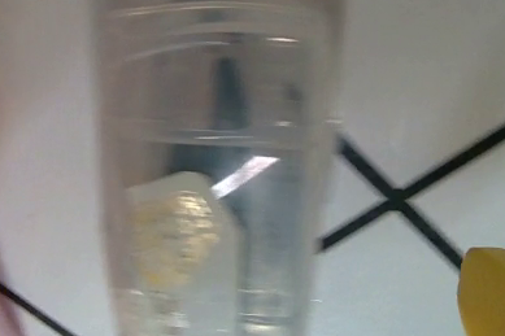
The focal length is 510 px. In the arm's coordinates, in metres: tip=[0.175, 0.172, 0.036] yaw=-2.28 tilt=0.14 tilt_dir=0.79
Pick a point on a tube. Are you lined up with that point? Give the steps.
Tube: pixel (218, 204)
Going straight down, the gripper lands at: (232, 222)
Error right in the image ~ -0.002 m
Error up in the image ~ 0.004 m
Image right, in the arm's axes = (cos(yaw), sin(yaw)) = (cos(-2.28), sin(-2.28)) = (-0.651, -0.759)
Image up, in the arm's axes = (-sin(yaw), cos(yaw)) = (0.759, -0.651)
Move = error right * image right + error up * image up = -0.002 * (-0.651, -0.759) + 0.004 * (0.759, -0.651) = (0.004, -0.001) m
Goal = tip + move = (0.175, 0.172) + (0.004, -0.001) = (0.179, 0.171) m
Length of the move = sqrt(0.004**2 + (-0.001)**2) = 0.004 m
Lined up (within 0.02 m)? 0.004 < 0.02, so yes
